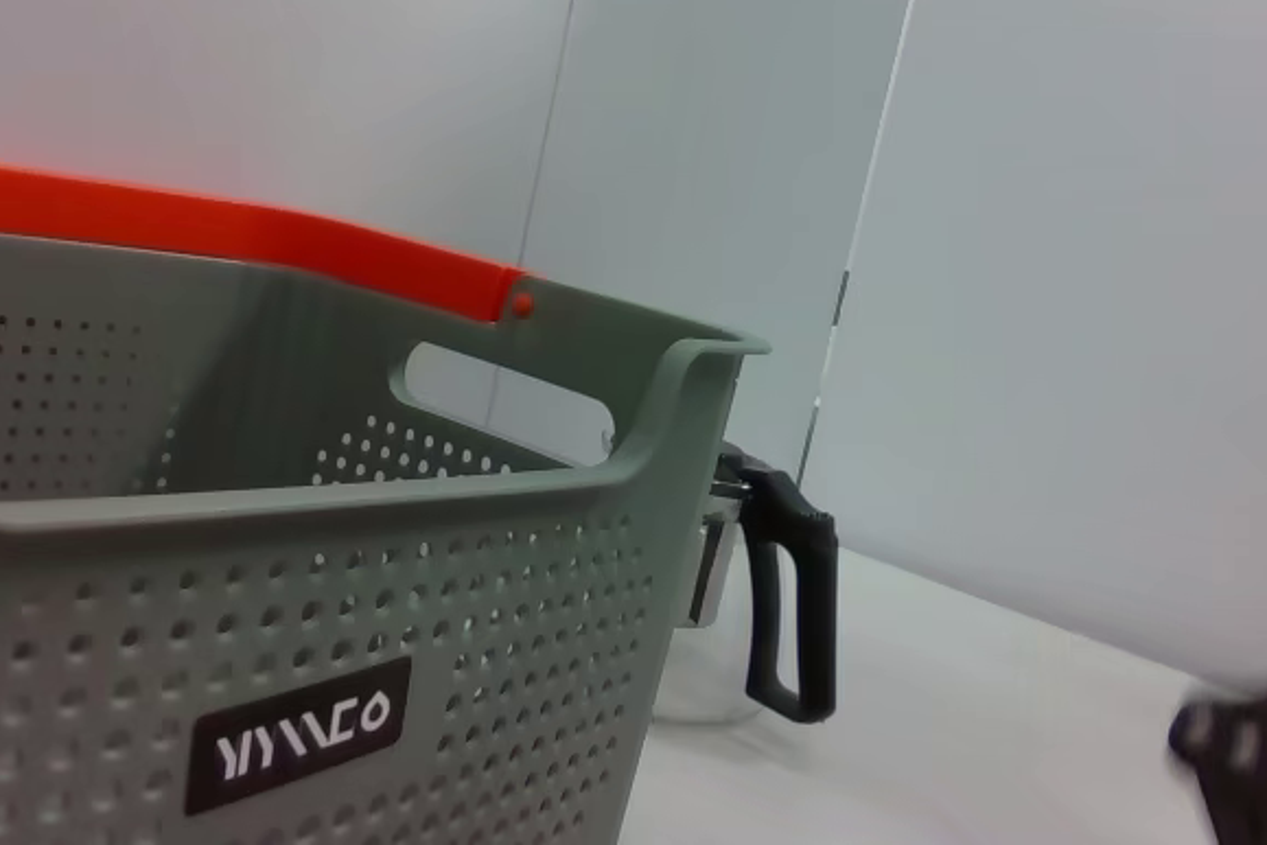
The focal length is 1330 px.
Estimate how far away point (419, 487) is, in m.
0.297
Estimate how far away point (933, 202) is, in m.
0.971
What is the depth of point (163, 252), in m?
0.514
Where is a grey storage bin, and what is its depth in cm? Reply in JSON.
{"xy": [270, 605], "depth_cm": 27.4}
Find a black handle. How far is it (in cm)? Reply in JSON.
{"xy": [775, 517], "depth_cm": 59.0}
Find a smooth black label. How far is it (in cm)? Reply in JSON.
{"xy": [250, 747], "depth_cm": 27.8}
